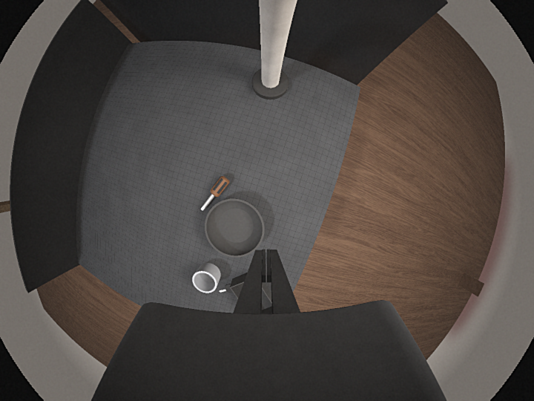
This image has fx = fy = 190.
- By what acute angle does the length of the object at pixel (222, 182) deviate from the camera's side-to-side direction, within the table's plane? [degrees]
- 50°
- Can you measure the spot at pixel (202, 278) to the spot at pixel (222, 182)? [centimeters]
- 26.4 centimeters
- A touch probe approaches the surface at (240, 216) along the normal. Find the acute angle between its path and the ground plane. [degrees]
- 90°
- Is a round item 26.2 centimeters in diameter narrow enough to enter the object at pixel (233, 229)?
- Nope
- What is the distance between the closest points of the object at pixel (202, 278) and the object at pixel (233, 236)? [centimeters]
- 5.6 centimeters
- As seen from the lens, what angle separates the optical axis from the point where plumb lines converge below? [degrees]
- 6°
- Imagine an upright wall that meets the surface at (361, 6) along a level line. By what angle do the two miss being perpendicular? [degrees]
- 90°
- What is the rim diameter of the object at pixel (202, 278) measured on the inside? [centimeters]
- 5.4 centimeters
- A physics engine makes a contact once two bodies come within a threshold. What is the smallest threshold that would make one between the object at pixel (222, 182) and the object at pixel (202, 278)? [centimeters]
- 14.0 centimeters
